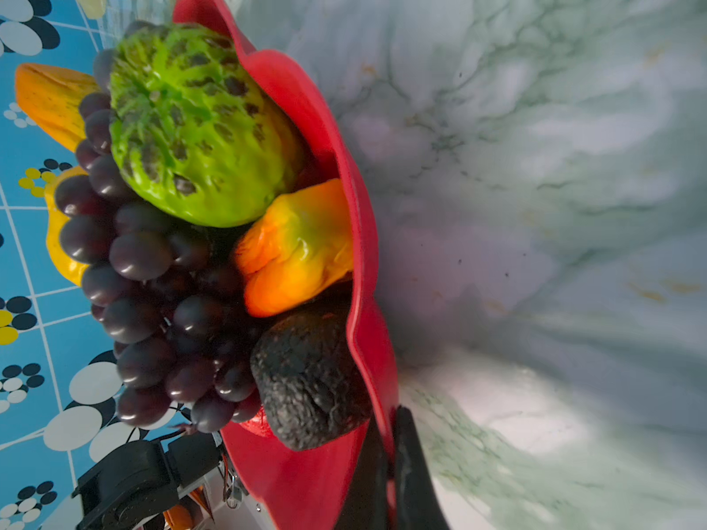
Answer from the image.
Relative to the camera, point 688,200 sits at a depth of 5.9 cm.
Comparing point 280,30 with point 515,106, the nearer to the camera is point 515,106.
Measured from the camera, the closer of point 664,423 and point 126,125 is point 664,423.
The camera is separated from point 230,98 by 10.0 cm.
